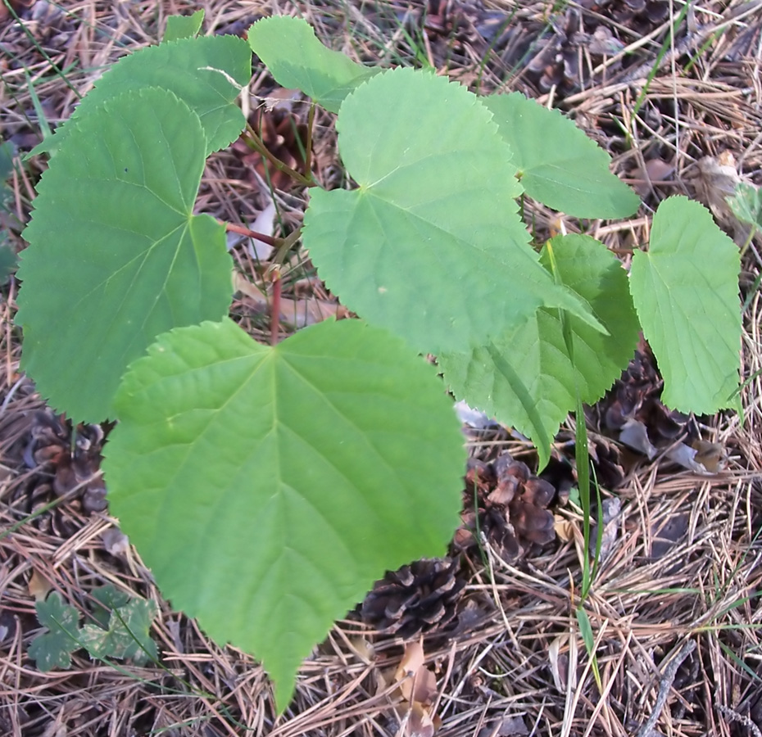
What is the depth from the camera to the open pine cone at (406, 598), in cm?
47.9
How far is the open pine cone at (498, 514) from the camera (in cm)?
50.0
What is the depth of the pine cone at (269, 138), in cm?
57.3
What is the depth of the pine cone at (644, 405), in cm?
52.6
